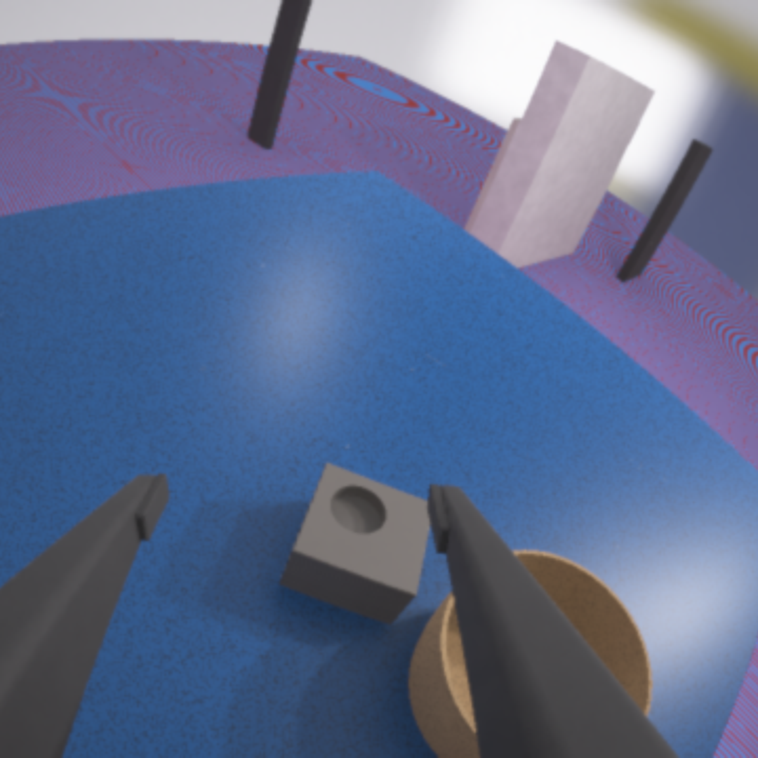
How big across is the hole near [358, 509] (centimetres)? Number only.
3.0
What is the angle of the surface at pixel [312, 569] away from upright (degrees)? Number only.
1
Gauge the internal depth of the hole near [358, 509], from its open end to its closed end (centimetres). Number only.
0.9
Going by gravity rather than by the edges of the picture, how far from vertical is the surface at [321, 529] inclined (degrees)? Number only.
90
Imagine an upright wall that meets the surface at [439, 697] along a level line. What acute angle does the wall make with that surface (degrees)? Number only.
2
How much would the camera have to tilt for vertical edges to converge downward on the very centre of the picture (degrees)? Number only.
52
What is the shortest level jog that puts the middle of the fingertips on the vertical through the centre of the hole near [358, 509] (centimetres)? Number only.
10.3
